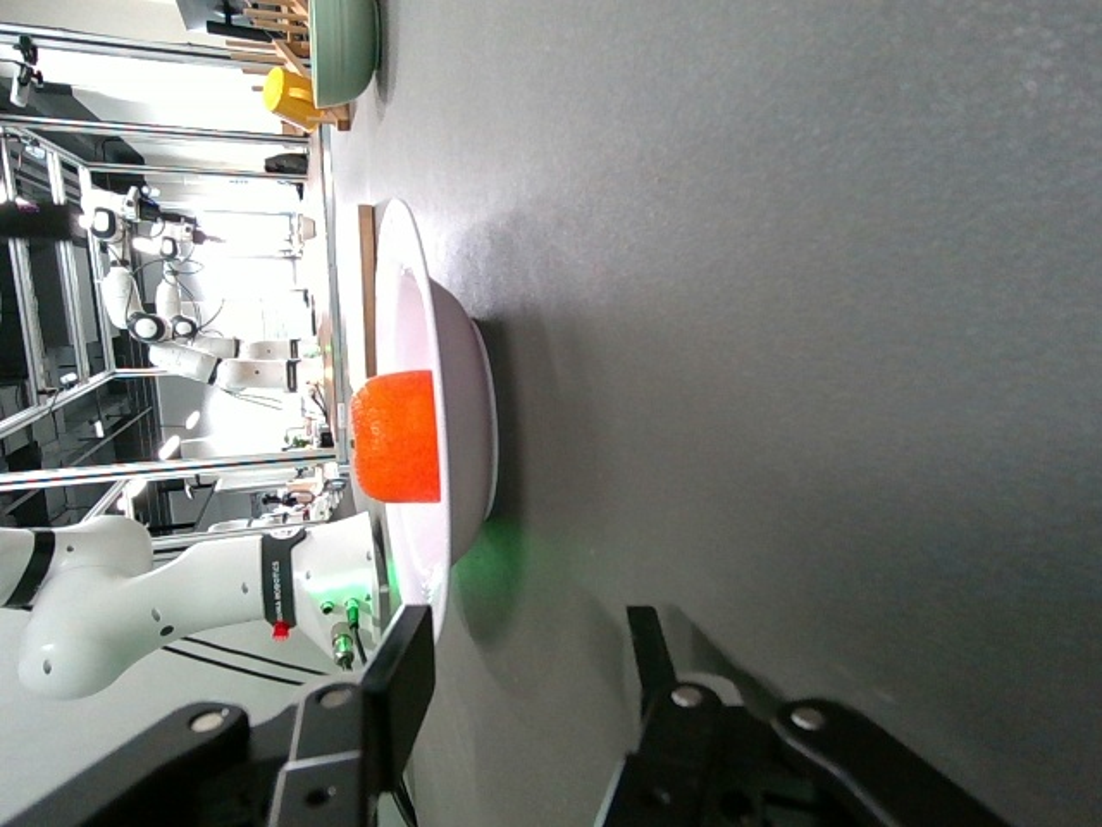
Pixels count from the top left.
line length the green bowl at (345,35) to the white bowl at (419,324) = 35.2cm
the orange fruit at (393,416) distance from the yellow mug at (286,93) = 86.2cm
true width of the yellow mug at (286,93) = 6.7cm
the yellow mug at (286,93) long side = 9.4cm
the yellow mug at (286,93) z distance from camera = 94.8cm
